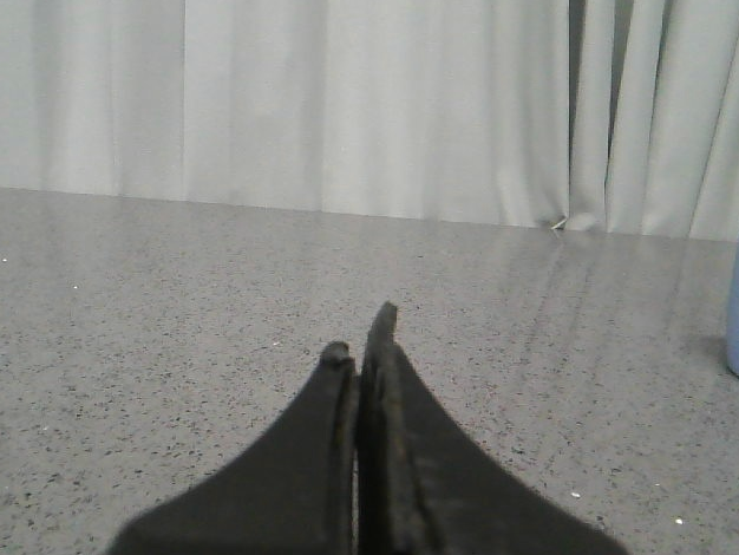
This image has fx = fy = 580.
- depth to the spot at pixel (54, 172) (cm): 77.0
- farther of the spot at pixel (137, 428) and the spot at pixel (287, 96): spot at pixel (287, 96)
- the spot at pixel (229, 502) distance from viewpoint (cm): 6.4
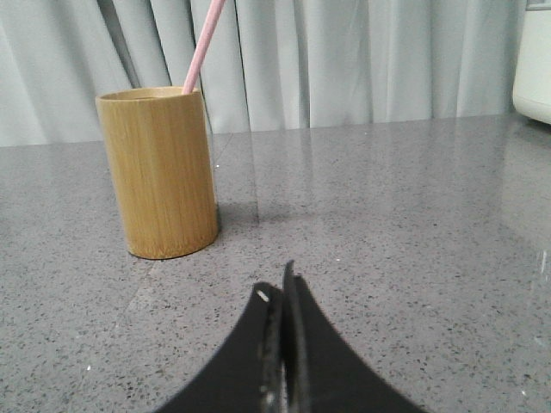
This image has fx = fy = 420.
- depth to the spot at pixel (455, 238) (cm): 34.6
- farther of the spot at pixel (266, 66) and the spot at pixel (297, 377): spot at pixel (266, 66)
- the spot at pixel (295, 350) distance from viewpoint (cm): 8.0
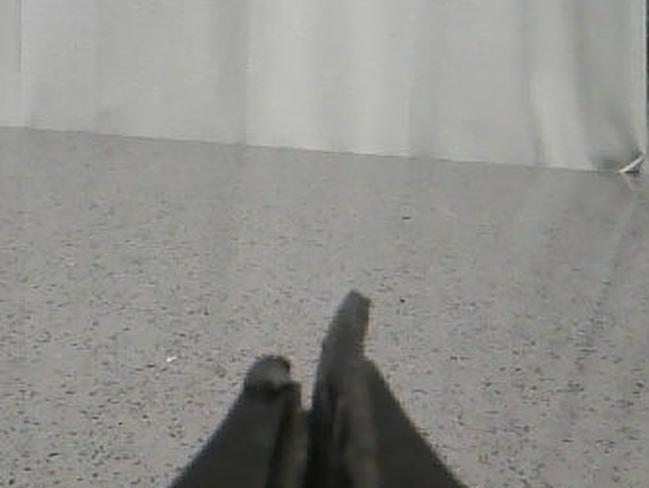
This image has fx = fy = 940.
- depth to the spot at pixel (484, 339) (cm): 44.3
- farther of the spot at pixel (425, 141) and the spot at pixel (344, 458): spot at pixel (425, 141)
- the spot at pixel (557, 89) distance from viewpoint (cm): 78.4
